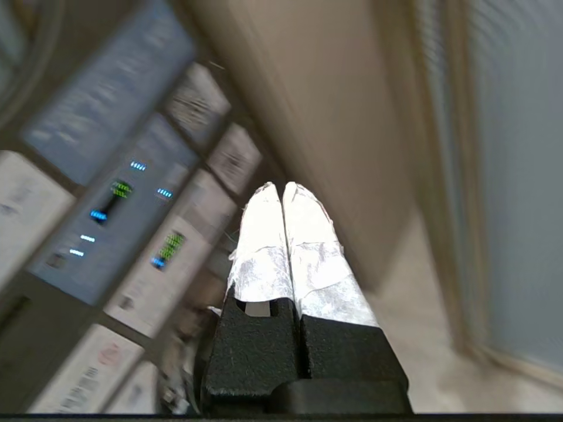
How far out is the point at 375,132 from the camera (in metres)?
1.261

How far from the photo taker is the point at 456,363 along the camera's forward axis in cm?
127.4

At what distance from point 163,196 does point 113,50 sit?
0.224 meters

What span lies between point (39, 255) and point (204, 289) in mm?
317

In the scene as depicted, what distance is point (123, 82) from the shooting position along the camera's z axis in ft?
1.722

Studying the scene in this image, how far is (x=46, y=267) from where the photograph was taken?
1.522 ft

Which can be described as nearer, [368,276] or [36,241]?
[36,241]

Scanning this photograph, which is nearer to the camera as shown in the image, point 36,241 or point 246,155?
point 36,241

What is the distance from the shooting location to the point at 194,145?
0.647 metres

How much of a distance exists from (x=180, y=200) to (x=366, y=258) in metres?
0.863

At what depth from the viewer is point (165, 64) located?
58.4cm

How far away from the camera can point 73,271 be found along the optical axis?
0.494 meters

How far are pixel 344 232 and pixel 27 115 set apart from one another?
0.910 metres

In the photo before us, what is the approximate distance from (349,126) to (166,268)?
0.712 meters

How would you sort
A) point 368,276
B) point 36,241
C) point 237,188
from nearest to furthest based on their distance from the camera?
point 36,241 → point 237,188 → point 368,276

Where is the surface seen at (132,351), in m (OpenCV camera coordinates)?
(-0.246, 0.230, 0.599)

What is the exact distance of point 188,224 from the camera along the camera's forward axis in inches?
25.66

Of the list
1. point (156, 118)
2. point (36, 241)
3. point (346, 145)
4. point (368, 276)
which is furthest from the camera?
point (368, 276)

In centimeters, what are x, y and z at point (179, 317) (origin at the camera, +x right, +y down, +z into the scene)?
(-18.6, 19.3, 66.9)

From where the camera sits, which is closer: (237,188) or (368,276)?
(237,188)

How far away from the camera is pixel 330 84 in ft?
3.305

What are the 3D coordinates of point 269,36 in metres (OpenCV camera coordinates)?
(-0.028, -0.360, 0.785)

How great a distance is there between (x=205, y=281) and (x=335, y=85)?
2.075 feet
